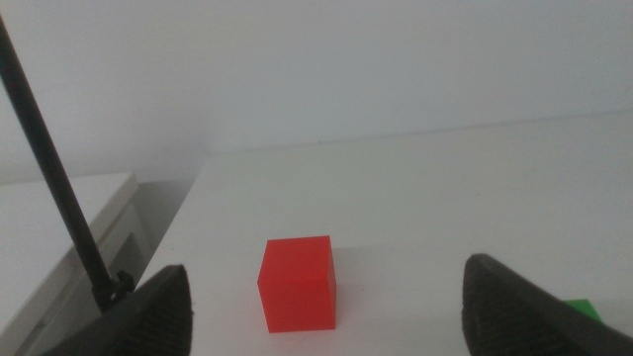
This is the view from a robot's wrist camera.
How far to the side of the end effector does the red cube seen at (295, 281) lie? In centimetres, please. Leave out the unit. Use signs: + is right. -1.9
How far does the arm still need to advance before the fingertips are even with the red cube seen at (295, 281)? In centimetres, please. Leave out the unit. 17.9
